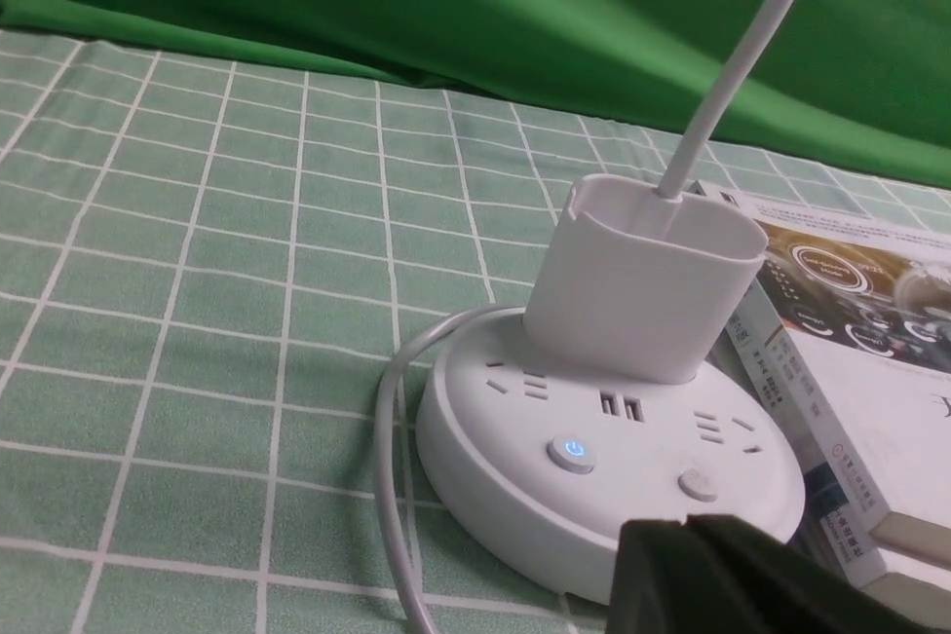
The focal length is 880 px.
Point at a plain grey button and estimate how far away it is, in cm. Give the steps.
Location: (571, 454)
Edges: (554, 437), (589, 472)
Span in the image = sqrt((589 - 554)**2 + (472 - 437)**2) = 49 px
Physical span ~ 1.6 cm
Distance from the camera = focal length * physical span / span in the image = 880 * 1.6 / 49 = 28.7 cm
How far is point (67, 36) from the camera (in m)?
0.585
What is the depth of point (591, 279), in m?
0.313
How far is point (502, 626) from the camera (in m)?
0.272
